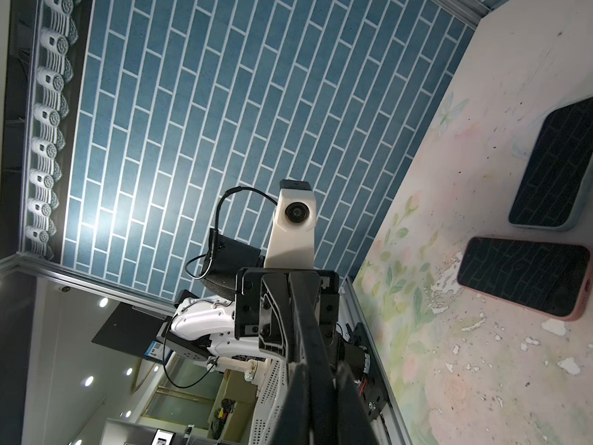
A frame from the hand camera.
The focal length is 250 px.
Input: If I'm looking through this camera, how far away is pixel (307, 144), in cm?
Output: The z-distance from the camera to pixel (307, 144) is 69.7 cm.
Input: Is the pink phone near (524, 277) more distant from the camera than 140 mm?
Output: Yep.
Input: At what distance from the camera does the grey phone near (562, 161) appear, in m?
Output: The range from the camera to the grey phone near (562, 161) is 0.266 m.
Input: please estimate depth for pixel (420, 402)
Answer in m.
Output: In camera coordinates, pixel (420, 402) has a depth of 0.351 m.
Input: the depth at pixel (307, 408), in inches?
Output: The z-distance from the camera to pixel (307, 408) is 2.8 in.
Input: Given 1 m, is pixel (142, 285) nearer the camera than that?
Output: Yep.
